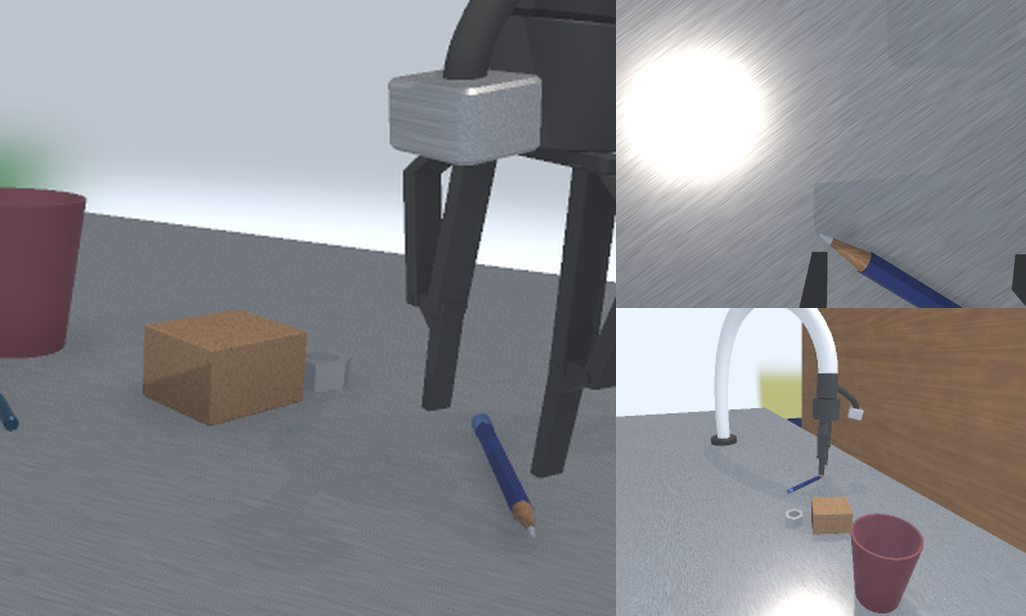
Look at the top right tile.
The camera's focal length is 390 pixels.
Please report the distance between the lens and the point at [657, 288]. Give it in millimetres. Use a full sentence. In this image, the depth of the point at [657, 288] is roughly 171mm.
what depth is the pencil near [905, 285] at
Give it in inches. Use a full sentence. From the lens, the pencil near [905, 285] is about 6.5in away.
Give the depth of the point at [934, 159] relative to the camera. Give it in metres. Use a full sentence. The depth of the point at [934, 159] is 0.164m.
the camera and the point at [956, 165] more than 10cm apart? Yes.
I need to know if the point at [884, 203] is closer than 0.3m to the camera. Yes.
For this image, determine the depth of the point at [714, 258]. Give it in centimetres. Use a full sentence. In this image, the depth of the point at [714, 258] is roughly 16.9cm.
